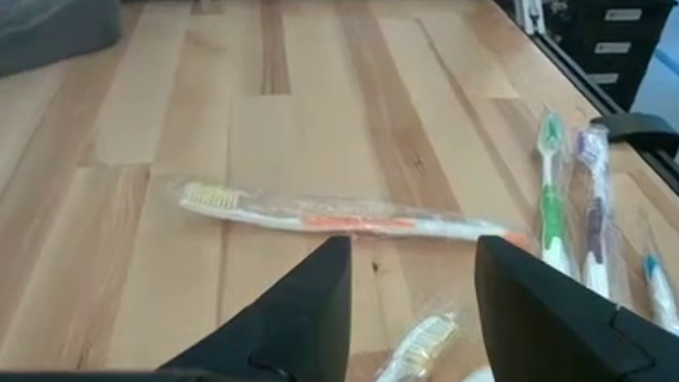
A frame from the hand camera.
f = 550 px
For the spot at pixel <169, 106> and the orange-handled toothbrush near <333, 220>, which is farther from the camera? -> spot at pixel <169, 106>
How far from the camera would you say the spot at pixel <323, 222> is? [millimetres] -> 302
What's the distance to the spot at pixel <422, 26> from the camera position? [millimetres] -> 524
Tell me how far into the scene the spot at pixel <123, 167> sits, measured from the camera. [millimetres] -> 338
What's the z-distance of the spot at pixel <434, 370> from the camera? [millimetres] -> 234
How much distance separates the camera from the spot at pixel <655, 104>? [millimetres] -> 2105
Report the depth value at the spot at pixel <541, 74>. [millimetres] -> 453
